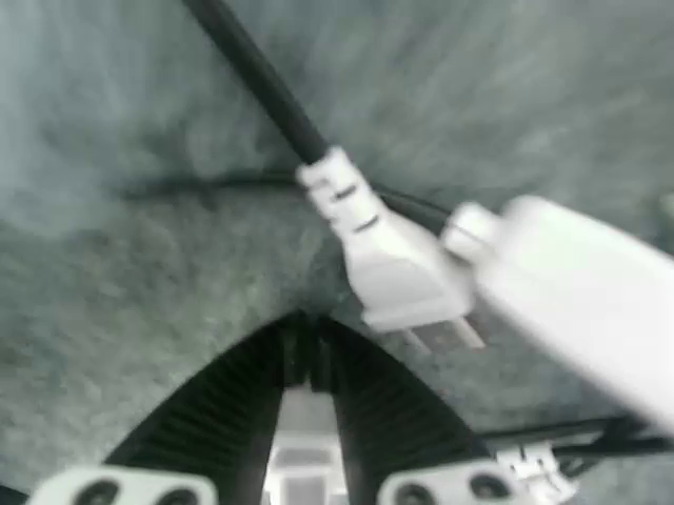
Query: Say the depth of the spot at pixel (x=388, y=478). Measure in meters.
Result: Approximately 0.082 meters.
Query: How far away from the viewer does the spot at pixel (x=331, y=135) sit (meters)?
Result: Approximately 0.082 meters.
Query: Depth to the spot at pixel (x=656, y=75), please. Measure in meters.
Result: Approximately 0.074 meters.
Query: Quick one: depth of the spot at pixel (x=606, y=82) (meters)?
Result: Approximately 0.075 meters.
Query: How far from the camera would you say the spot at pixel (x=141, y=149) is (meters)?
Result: Approximately 0.086 meters.
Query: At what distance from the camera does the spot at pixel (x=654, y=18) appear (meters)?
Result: Approximately 0.069 meters.
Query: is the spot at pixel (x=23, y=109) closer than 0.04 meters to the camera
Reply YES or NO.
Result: NO.
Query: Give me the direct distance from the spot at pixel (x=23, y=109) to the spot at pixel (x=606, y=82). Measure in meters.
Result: Approximately 0.097 meters.
